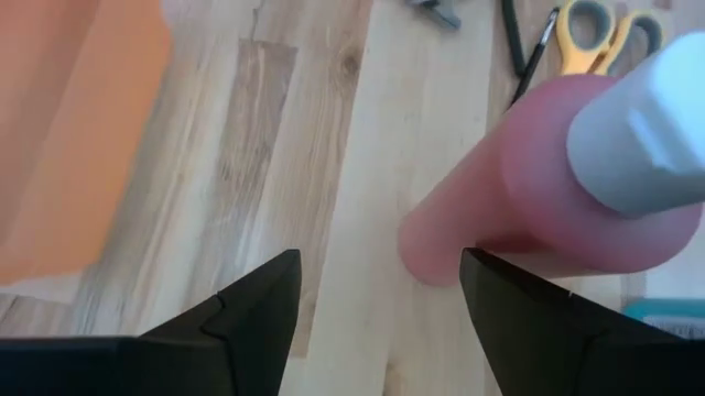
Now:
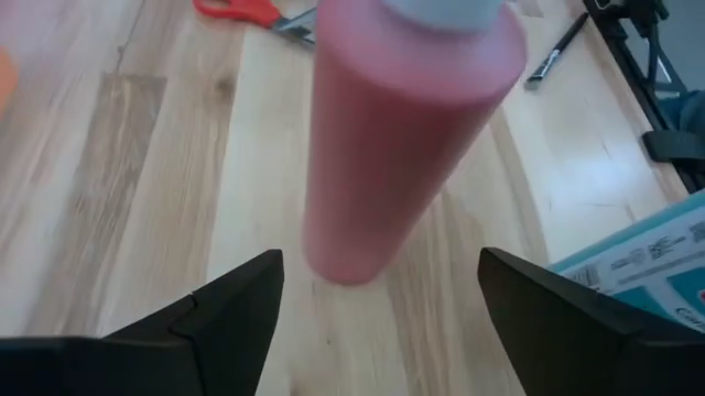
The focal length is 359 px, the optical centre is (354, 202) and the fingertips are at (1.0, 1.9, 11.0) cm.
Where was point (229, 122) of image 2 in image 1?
[352, 105]
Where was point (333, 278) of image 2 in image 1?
[420, 278]
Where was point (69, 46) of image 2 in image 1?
[211, 6]
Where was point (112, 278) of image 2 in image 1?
[252, 244]
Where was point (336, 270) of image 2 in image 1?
[424, 271]
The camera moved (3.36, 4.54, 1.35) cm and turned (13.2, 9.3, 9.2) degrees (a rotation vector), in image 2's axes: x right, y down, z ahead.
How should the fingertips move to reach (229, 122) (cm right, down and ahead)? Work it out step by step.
Same point in image 1: (352, 105)
Lens distortion: small
With the camera's turn undone = (352, 105) rotated by (-13.2, -9.3, -9.2) degrees = (285, 195)
Shift in y = 195 - 122 = 73 px
Pixels from centre = 195 - 202 = -7 px
Depth = (focal length * move down - pixels from centre * move ahead) / shift = (359 * 4.54 - (-7) * 1.35) / 73 = (1629.86 - (-9.45)) / 73 = 1639.31 / 73 = 22.5 cm
Right of the camera = (x - centre x) * depth / focal length = (229 - 354) * 22.5 / 359 = -7.8 cm
Down from the camera = (y - centre y) * depth / focal length = (122 - 202) * 22.5 / 359 = -5.0 cm
From the fingertips = (right, down, depth) - fingertips = (-7.8, -5.0, 22.5) - (1.0, 1.9, 11.0) = (-8.8, -6.9, 11.5) cm
If I closed now, would that point be between the fingertips? no
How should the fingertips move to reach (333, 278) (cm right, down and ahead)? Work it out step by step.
Same point in image 1: (420, 278)
Lens distortion: small
With the camera's turn undone = (420, 278) rotated by (-13.2, -9.3, -9.2) degrees = (382, 360)
Shift in y = 360 - 278 = 82 px
Pixels from centre = 360 - 202 = 158 px
Depth = (focal length * move down - pixels from centre * move ahead) / shift = (359 * 4.54 - 158 * 1.35) / 82 = (1629.86 - 213.3) / 82 = 1416.56 / 82 = 17.3 cm
Right of the camera = (x - centre x) * depth / focal length = (333 - 354) * 17.3 / 359 = -1.0 cm
Down from the camera = (y - centre y) * depth / focal length = (278 - 202) * 17.3 / 359 = 3.7 cm
From the fingertips = (right, down, depth) - fingertips = (-1.0, 3.7, 17.3) - (1.0, 1.9, 11.0) = (-2.0, 1.8, 6.3) cm
If I closed now, would that point be between the fingertips? no
